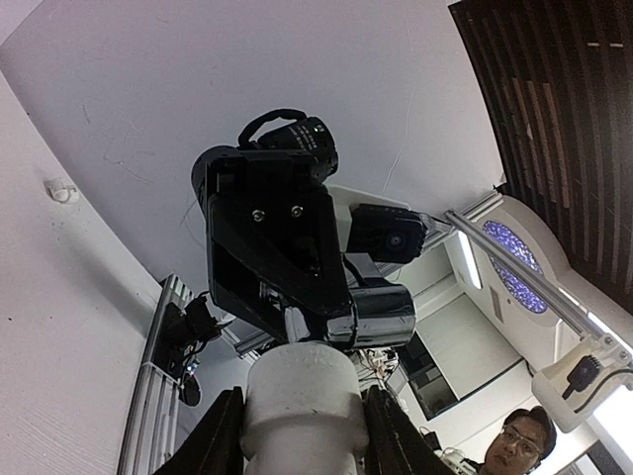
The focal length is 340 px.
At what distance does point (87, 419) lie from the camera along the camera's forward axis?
0.367 meters

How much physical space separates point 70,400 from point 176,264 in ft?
1.556

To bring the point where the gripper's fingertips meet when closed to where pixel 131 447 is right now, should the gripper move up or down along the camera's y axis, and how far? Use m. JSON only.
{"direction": "down", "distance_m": 0.282}

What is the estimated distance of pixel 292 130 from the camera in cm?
26.5

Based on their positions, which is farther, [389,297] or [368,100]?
[368,100]

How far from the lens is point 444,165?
0.818 meters

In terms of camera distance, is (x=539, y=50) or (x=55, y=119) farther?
(x=539, y=50)

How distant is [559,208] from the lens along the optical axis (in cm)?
209.0

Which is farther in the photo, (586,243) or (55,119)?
(586,243)

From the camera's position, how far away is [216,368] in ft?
2.572

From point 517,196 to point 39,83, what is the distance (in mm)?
3257

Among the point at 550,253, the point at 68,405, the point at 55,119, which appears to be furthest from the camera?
the point at 550,253

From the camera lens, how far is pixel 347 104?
2.341 feet

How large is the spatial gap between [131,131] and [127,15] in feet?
0.857

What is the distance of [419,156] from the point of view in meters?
0.797

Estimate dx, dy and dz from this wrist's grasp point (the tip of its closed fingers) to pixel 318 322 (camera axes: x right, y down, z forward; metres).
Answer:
(0.004, -0.015, 0.040)

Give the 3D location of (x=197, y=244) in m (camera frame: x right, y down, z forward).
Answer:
(-0.273, 0.032, 0.798)

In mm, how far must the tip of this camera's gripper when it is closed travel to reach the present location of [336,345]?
42

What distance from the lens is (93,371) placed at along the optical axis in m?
0.435

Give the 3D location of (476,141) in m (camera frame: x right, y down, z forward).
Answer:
(0.448, -0.242, 0.802)

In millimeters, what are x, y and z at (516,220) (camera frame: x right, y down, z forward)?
(1754, -97, 2465)

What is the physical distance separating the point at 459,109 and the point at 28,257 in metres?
0.971

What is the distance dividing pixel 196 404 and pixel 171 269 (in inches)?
13.70

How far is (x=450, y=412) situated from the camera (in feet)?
14.118

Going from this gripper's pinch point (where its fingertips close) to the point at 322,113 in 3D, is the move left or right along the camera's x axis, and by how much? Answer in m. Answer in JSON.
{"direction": "right", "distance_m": 0.032}

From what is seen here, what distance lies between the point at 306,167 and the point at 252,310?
0.086 meters

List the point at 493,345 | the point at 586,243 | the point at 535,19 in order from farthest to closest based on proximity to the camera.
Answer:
the point at 493,345, the point at 586,243, the point at 535,19
